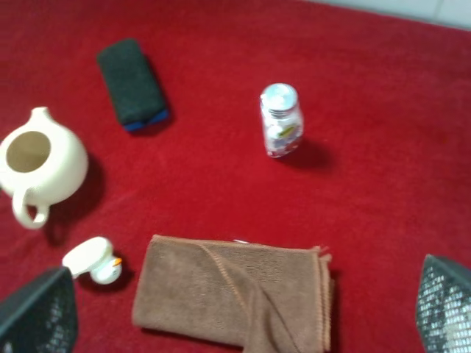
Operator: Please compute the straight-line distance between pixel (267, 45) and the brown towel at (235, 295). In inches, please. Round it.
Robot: 12
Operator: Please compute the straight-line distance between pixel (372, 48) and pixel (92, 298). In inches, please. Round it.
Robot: 16
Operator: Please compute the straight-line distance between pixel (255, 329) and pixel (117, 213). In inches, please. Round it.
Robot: 8
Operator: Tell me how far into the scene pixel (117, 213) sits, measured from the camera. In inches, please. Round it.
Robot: 19
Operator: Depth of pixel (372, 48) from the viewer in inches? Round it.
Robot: 21
